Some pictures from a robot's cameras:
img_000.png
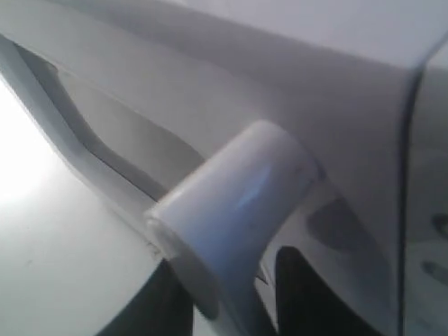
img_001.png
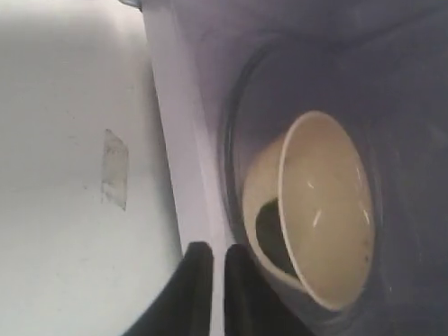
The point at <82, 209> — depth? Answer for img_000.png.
Approx. 40.7 cm.

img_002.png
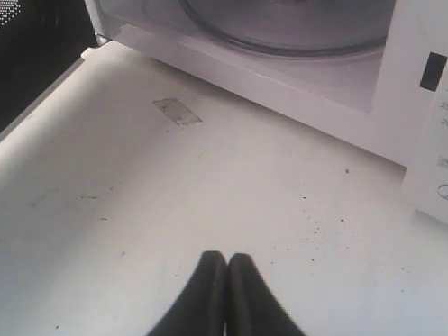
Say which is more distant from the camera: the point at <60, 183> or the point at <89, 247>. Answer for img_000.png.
The point at <60, 183>.

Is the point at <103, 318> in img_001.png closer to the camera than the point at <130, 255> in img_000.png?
Yes.

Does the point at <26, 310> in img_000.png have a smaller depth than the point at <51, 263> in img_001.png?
No.

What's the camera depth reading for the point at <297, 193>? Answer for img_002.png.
Approx. 33.4 cm.

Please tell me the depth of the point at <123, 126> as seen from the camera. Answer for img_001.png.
Approx. 31.1 cm.

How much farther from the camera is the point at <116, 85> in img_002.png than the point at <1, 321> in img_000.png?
11.1 cm.

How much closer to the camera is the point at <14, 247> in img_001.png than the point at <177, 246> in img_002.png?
7.8 cm.

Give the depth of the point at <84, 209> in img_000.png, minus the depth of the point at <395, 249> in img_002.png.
11.4 cm.

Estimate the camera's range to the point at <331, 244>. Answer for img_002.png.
Approx. 30.0 cm.

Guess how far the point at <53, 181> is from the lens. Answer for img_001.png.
Approx. 26.1 cm.

